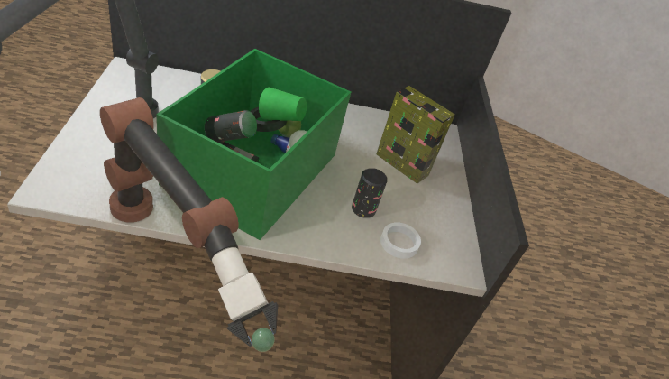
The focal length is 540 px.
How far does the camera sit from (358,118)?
1.709 metres

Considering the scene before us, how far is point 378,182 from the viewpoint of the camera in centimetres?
131.6

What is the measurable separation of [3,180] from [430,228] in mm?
1935

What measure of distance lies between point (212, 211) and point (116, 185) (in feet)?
0.965

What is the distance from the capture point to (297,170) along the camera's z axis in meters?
1.285

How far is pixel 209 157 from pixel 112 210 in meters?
0.263

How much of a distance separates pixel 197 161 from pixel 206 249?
29.7 cm

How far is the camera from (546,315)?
2.384 meters

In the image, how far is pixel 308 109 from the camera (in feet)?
4.896

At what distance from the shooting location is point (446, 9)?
1544 millimetres

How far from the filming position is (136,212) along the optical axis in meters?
1.213

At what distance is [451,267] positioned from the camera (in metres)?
1.329

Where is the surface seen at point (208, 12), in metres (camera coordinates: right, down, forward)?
(-0.375, -0.528, 1.590)

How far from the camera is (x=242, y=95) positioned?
1.513m

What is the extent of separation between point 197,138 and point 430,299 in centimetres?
94.4

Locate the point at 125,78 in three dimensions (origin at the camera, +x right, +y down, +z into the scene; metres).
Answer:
(-0.636, -0.337, 1.620)

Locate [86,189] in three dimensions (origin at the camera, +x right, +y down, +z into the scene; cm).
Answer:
(-59.6, 0.1, 127.4)

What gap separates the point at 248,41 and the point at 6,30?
77.0 centimetres
